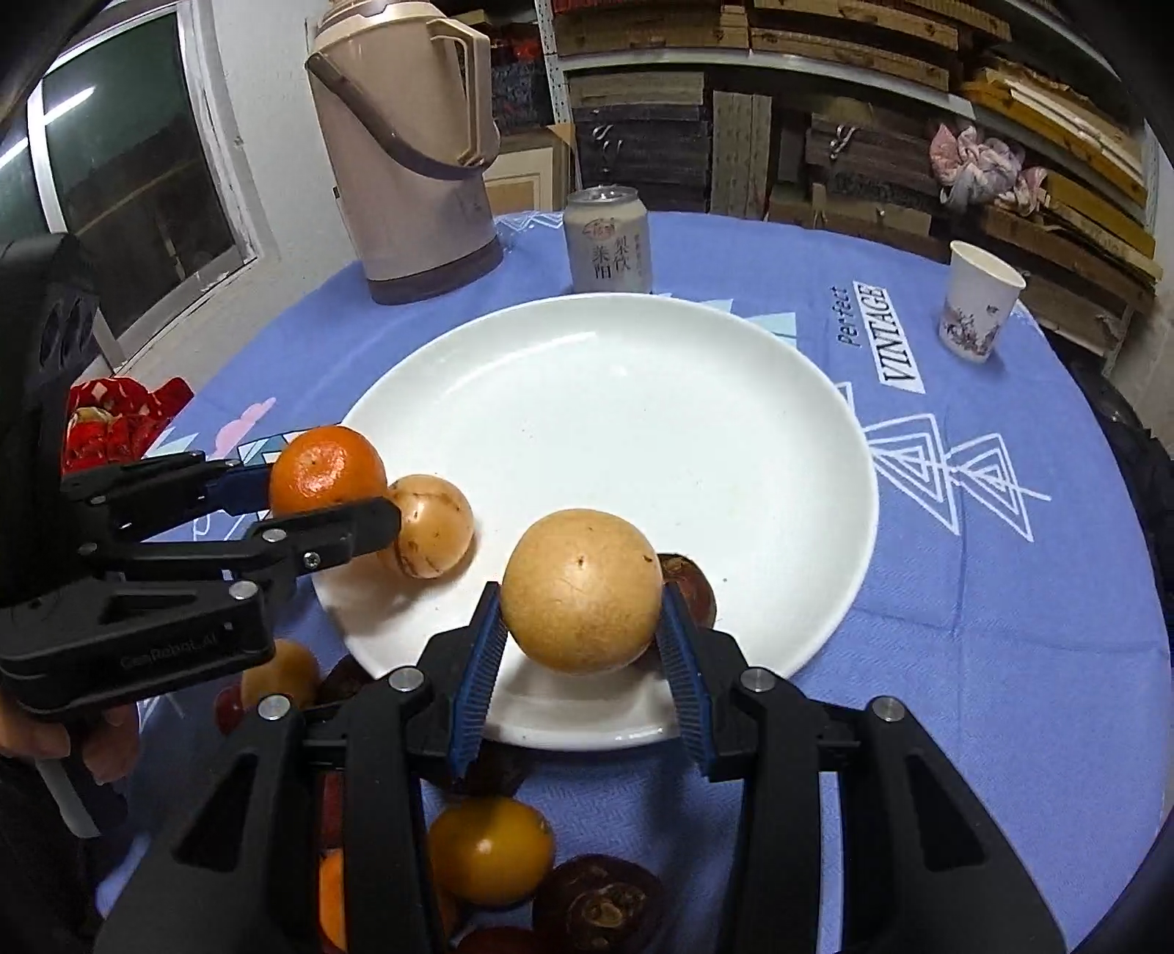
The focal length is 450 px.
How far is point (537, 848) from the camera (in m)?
0.096
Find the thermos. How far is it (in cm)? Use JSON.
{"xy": [412, 147], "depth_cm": 28.2}
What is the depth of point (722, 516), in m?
0.190
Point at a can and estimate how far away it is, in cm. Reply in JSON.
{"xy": [608, 239], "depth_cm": 29.0}
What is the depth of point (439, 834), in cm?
9.6
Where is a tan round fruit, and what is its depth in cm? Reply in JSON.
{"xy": [582, 591], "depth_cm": 10.0}
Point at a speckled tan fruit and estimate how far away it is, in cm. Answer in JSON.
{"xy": [430, 535], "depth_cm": 16.1}
